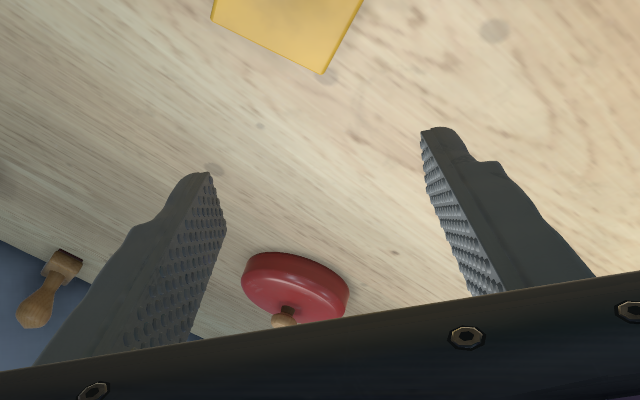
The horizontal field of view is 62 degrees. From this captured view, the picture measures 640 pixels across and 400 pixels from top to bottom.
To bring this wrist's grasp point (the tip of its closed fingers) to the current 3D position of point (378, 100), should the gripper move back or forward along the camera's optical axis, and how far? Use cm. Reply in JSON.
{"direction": "forward", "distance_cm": 6.9}

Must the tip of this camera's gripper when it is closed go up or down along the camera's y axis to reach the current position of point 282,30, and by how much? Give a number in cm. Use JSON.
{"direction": "up", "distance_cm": 5.8}

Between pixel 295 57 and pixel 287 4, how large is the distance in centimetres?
2.4

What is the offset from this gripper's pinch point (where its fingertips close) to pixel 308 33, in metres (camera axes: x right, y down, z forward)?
(-0.004, -0.056, 0.013)

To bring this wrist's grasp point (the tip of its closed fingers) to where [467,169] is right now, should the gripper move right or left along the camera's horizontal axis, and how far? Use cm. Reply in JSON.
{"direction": "right", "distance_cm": 3.9}

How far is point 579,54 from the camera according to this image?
20.7 cm

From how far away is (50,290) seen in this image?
1.765ft

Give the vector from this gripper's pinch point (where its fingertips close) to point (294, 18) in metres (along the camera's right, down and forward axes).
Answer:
(-0.009, -0.061, 0.009)

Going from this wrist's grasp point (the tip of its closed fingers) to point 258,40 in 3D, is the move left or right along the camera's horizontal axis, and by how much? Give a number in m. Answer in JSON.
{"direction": "left", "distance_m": 0.024}

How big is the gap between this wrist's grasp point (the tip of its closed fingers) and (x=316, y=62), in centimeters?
5.4

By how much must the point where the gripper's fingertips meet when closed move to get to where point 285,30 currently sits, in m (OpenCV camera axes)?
(-0.013, -0.058, 0.015)

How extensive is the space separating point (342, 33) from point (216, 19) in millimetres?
50

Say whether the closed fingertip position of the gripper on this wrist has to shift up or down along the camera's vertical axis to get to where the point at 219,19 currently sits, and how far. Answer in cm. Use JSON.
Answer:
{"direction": "up", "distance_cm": 6.4}

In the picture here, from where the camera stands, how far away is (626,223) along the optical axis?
27.8cm

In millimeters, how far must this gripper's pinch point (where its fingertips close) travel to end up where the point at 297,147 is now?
118

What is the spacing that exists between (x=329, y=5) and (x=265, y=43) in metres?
0.03

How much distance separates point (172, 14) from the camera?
0.25 meters

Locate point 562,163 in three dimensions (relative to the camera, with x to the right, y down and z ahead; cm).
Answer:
(11.7, -1.8, 25.6)

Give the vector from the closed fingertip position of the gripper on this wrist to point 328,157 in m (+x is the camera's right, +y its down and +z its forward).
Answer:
(0.005, -0.018, 0.115)

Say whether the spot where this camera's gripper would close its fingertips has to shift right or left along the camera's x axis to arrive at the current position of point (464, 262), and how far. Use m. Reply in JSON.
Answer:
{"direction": "right", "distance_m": 0.036}
